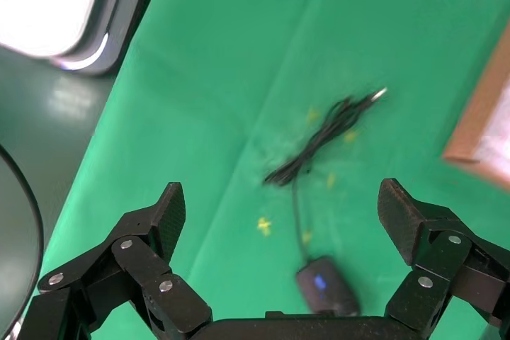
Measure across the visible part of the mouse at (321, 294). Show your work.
Physical span ≈ 5.4 cm
Opposite edges: (306, 303), (346, 282)
Span in pixels = √((346 - 306)² + (303 - 282)²) = 45 px
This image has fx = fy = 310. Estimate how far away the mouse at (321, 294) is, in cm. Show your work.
Distance = focal length · physical span / span in pixels = 310 · 5.4 / 45 = 37.2 cm
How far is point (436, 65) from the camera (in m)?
0.369
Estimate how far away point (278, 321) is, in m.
0.069
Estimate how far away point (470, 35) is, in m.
0.370
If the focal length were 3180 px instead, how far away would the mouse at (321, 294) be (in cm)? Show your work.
Distance = focal length · physical span / span in pixels = 3180 · 5.4 / 45 = 381.6 cm
